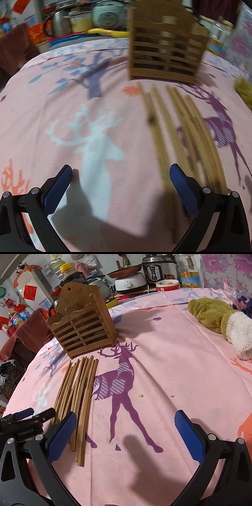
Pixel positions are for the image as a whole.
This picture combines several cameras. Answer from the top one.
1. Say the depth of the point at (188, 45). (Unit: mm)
About 150mm
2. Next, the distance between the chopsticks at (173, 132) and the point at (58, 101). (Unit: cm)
About 17.1cm
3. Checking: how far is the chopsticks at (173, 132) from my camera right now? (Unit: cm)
About 13.7cm
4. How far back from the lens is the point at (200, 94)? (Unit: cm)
About 18.8cm
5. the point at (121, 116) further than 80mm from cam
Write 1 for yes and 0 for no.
1
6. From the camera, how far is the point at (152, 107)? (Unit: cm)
About 15.9cm
